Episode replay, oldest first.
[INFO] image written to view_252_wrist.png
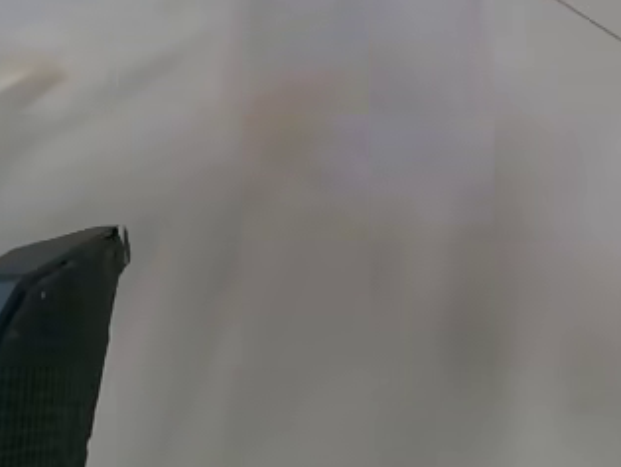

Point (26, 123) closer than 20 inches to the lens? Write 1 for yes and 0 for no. 1
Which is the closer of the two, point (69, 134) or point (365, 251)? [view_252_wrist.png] point (365, 251)
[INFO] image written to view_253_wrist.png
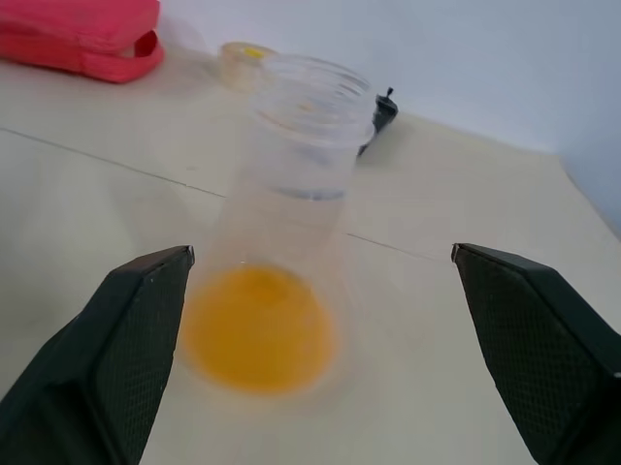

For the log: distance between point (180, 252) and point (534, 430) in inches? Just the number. 3.2
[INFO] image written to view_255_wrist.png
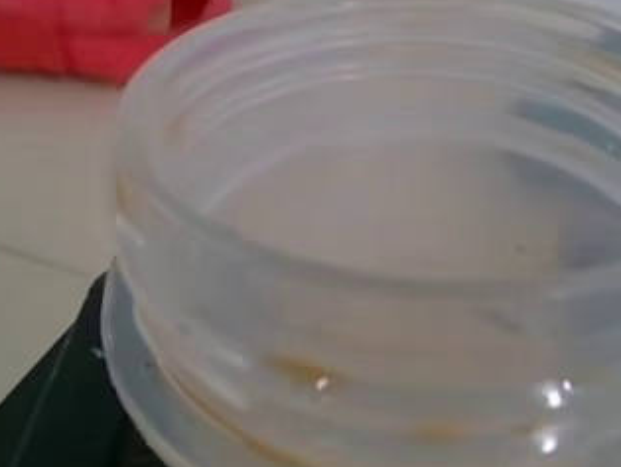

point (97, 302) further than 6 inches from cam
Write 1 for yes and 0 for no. 0
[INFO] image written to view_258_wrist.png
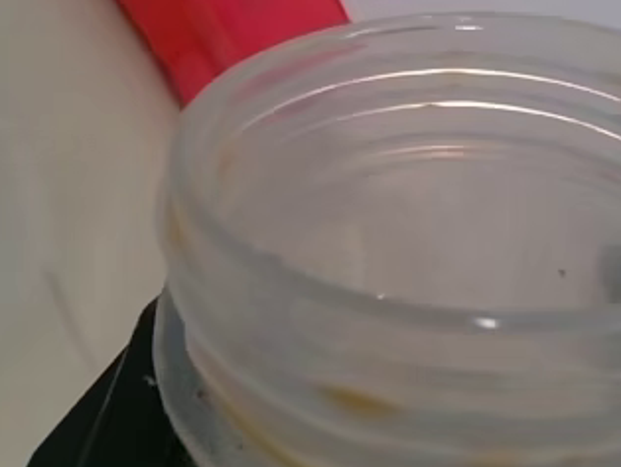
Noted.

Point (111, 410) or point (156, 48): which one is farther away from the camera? point (156, 48)
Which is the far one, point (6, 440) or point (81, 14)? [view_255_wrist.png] point (81, 14)
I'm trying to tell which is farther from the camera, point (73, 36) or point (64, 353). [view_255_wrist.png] point (73, 36)
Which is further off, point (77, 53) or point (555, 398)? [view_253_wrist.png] point (77, 53)
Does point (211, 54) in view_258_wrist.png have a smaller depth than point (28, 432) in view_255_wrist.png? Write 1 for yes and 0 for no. 0
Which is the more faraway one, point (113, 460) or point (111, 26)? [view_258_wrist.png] point (111, 26)
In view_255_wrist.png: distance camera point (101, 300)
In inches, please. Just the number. 2.9
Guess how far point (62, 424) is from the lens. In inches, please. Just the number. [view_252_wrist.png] 3.1
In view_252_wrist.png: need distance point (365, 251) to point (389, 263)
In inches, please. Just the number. 0.4
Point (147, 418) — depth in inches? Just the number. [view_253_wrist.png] 2.8
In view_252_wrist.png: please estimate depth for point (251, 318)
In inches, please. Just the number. 10.1
